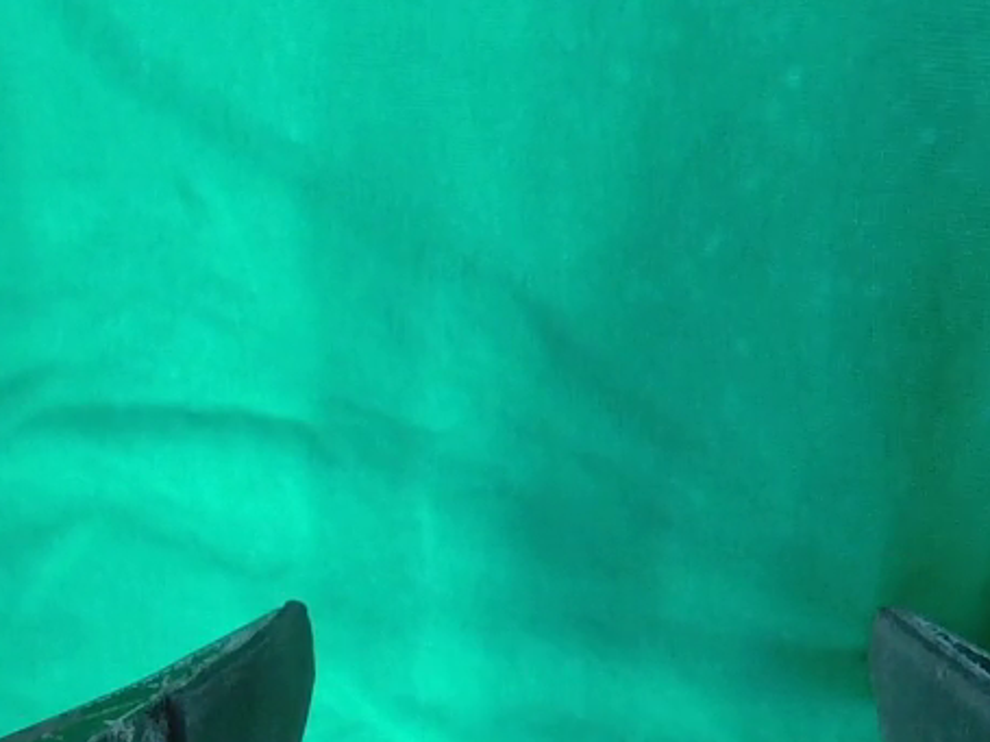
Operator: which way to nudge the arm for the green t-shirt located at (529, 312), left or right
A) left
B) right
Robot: A) left
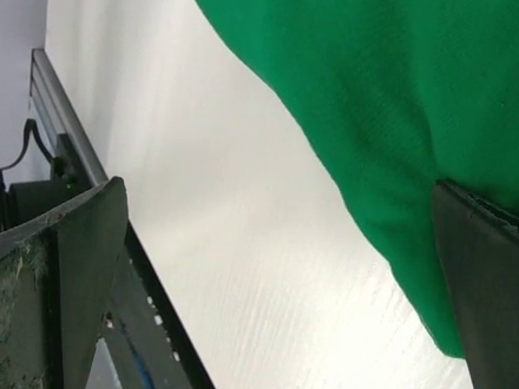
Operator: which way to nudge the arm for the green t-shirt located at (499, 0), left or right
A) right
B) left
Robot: A) right
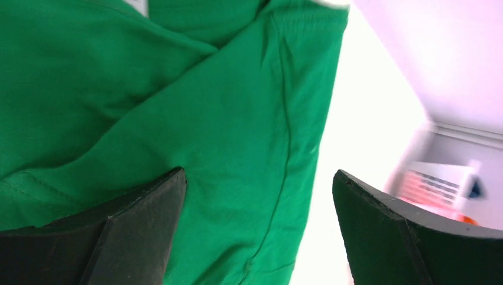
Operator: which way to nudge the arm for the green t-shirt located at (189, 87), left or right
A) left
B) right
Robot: A) left
